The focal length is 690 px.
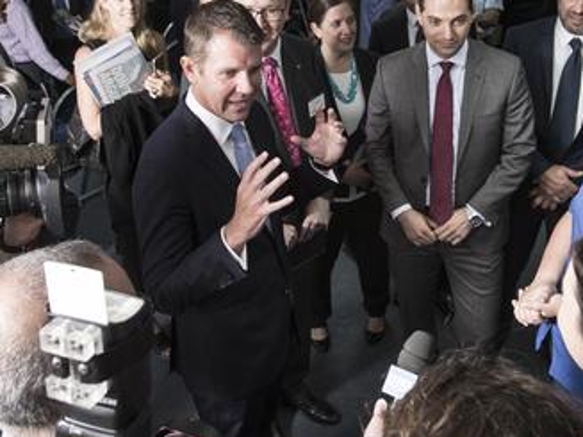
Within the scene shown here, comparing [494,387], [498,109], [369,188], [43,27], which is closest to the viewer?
[494,387]

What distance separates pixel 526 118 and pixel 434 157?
1.14 feet

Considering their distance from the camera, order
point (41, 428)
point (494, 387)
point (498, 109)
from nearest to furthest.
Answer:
1. point (494, 387)
2. point (41, 428)
3. point (498, 109)

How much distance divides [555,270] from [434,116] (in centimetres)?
70

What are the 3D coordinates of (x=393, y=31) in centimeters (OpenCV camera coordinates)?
(56, -103, 380)

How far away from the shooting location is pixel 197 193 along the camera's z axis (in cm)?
183

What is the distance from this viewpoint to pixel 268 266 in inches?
77.7

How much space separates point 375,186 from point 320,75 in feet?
1.60

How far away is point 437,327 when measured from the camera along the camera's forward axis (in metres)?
3.39

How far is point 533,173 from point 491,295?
0.54 meters

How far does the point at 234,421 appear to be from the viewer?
210cm

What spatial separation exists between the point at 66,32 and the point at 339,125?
16.8 ft

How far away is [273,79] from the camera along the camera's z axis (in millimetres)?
2563

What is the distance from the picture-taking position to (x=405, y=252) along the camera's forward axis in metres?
2.74

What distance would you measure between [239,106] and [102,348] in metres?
1.25

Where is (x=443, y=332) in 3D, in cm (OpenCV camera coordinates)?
(74, 56, 335)

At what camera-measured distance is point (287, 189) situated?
242 cm

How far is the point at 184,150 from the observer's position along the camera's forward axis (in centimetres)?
181

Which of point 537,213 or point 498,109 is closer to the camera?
point 498,109

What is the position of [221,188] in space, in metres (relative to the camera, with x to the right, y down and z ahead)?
(-0.19, -0.08, 1.87)

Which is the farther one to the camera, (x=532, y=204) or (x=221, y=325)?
(x=532, y=204)

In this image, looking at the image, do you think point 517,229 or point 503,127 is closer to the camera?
point 503,127

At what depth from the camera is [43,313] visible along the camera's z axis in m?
1.04
